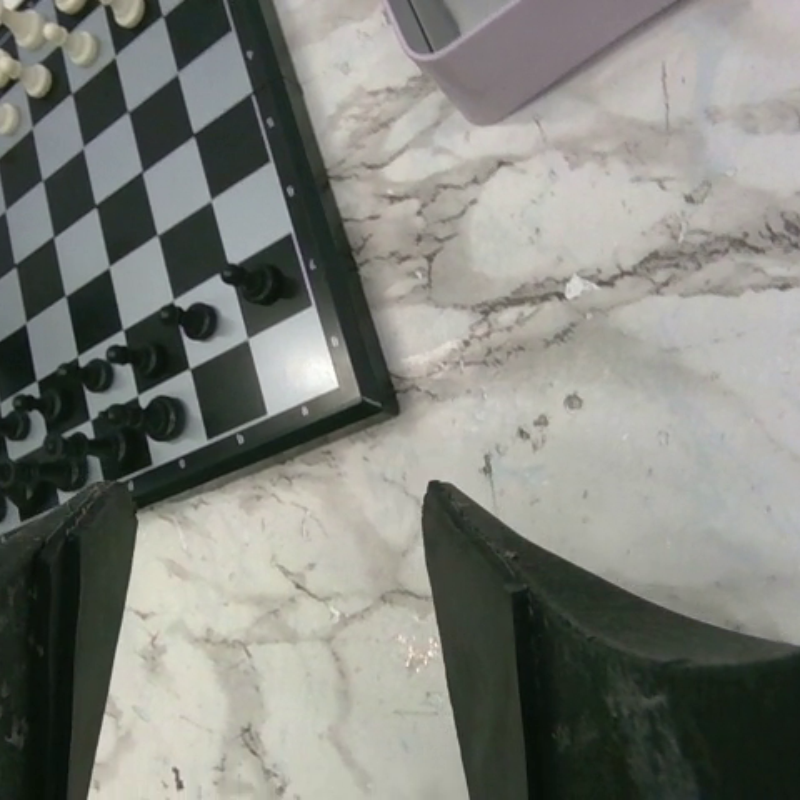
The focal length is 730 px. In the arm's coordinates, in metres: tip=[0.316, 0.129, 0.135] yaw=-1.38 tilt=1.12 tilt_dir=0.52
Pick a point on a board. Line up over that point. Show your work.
Board: pixel (152, 184)
Where the gripper would land: (480, 500)
Offset right in the picture ≈ -0.134 m
Offset up in the picture ≈ 0.141 m
Picture right, in the arm's axes = (cos(yaw), sin(yaw)) = (cos(-1.38), sin(-1.38)) = (0.190, -0.982)
Picture up, in the arm's axes = (-sin(yaw), cos(yaw)) = (0.982, 0.190)
Move = offset right × picture right + offset up × picture up = -0.134 × (0.190, -0.982) + 0.141 × (0.982, 0.190) = (0.113, 0.158) m
New position = tip + move = (0.316, 0.129) + (0.113, 0.158) = (0.429, 0.287) m
Distance to move = √(0.113² + 0.158²) = 0.194 m
Lined up before moving (within 0.02 m)? 0.194 ≥ 0.02, so no
